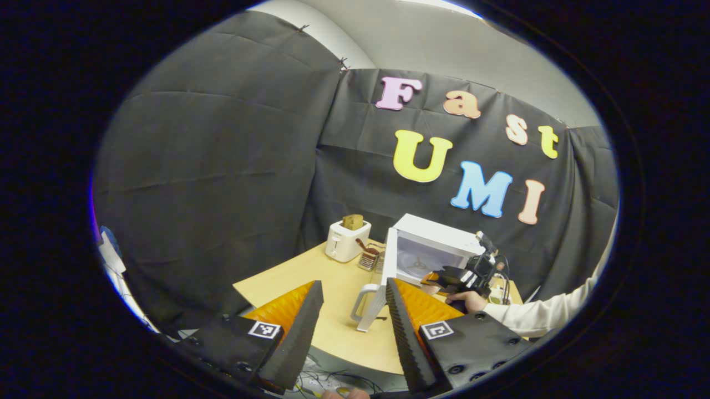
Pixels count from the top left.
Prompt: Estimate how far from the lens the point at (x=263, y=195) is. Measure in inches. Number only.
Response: 34.1

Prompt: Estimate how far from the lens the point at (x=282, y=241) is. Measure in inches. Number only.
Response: 42.4

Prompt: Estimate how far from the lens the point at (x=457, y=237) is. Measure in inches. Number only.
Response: 25.8

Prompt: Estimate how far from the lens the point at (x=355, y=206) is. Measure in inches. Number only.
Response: 45.3

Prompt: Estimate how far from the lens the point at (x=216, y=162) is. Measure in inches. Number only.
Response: 22.7

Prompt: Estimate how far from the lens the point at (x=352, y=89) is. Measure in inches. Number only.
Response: 41.6

